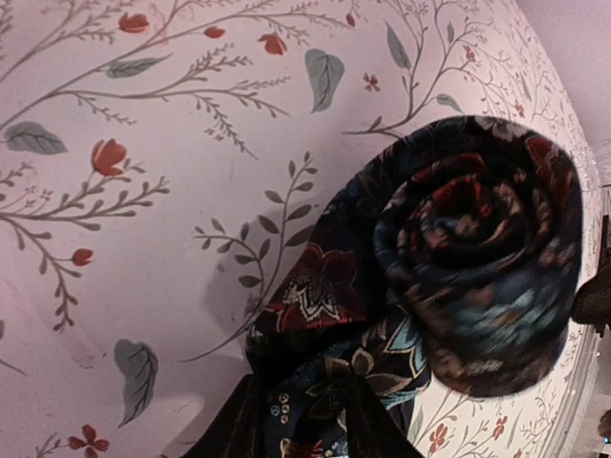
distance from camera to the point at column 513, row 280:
8 cm
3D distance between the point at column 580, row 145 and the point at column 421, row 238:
46 cm
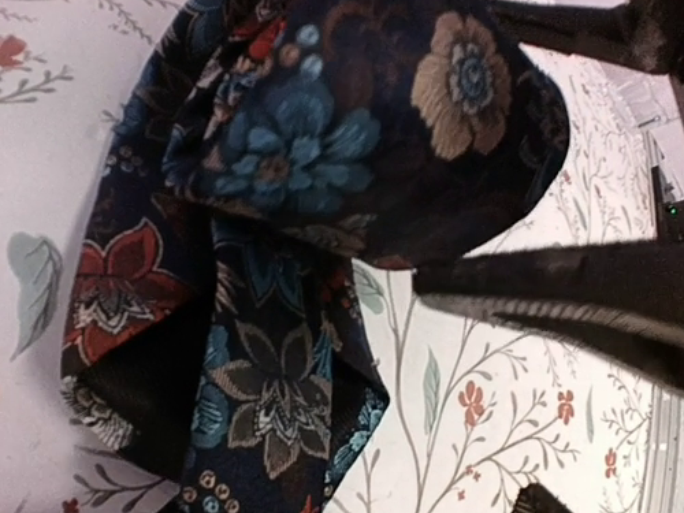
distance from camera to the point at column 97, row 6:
12 cm
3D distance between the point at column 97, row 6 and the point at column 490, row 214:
13 cm
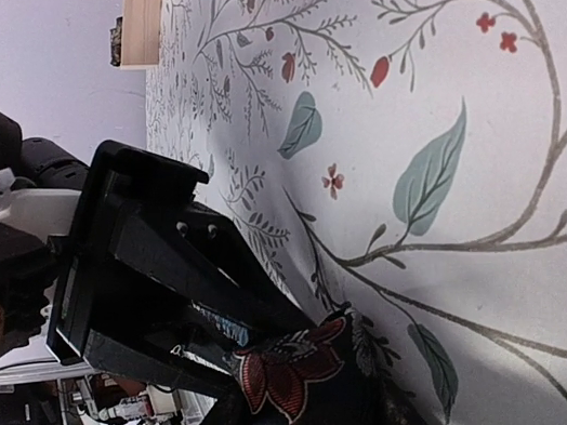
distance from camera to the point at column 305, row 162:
13 cm
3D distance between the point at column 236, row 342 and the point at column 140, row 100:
74 cm
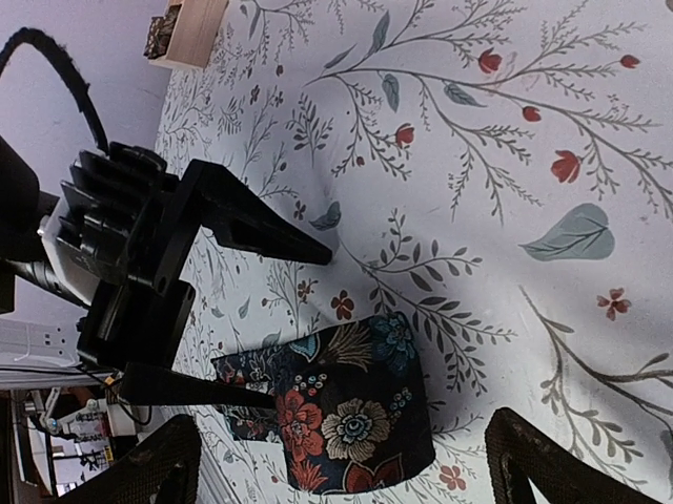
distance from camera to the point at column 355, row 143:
19 cm
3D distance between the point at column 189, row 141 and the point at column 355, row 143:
31 cm
